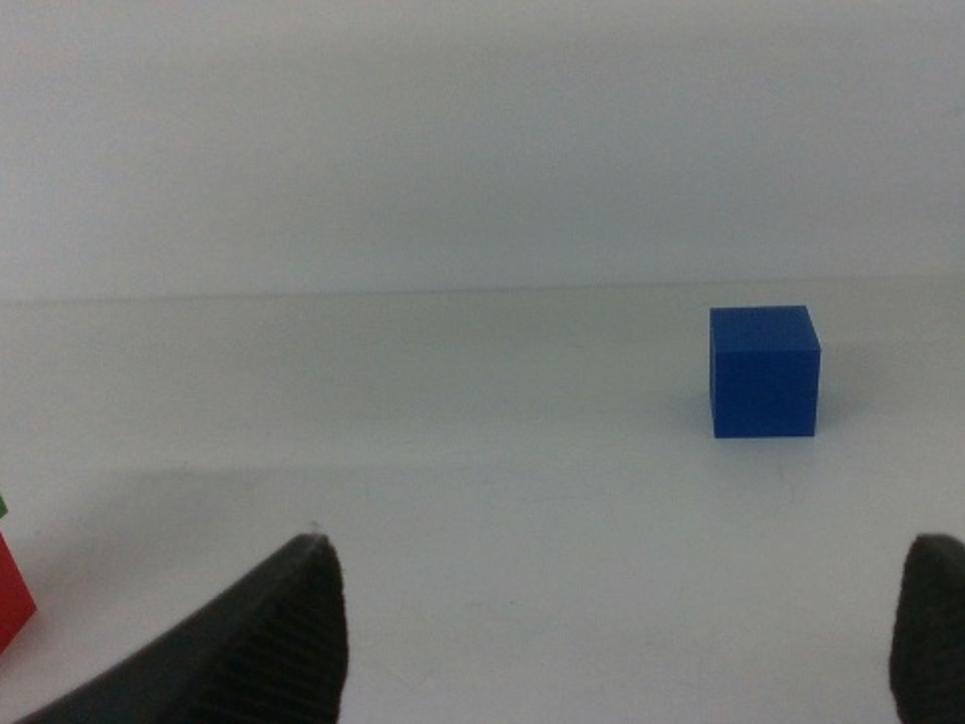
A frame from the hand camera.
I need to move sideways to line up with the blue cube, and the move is 8.8 cm to the right.
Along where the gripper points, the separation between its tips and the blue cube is 30.8 cm.
